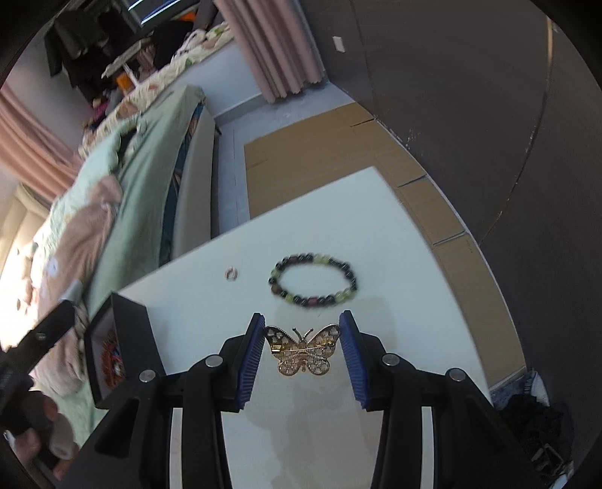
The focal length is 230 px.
> Estimate, in the real 3D scene, the distance from the gold butterfly brooch at (303, 352) to the white table at (395, 241). Report lengths in centimetres.
12.4 cm
> depth of the gold butterfly brooch at (303, 352)
Report lengths in centimetres.
11.6 cm
> Looking at this photo, is the white table at (395, 241) or the spot at (478, 270) farther from where the picture was taken?
the spot at (478, 270)
> Give me the range from the camera to the spot at (438, 328). Report lengths in centimetres.
14.4 cm
> Determine whether the spot at (473, 124) is positioned farther from the camera than the spot at (182, 193).
no
> Is the spot at (306, 320) more distant from the camera than 7.8 cm?
yes
> I need to know if the spot at (468, 181) is closer than 80 cm to the camera.
yes
